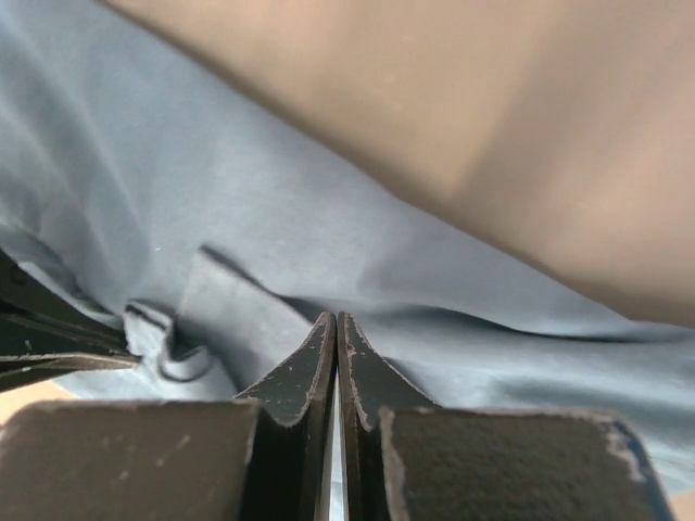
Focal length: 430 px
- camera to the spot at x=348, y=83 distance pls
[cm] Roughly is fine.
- Roughly 16 cm.
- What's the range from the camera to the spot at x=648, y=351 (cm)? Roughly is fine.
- Close to 14 cm.
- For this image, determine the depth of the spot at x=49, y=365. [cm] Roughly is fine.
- Somewhere near 20 cm.
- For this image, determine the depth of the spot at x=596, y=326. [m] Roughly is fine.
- Somewhere near 0.15 m.
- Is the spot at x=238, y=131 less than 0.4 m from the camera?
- yes
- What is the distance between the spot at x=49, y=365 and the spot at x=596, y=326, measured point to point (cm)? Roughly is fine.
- Around 24 cm.
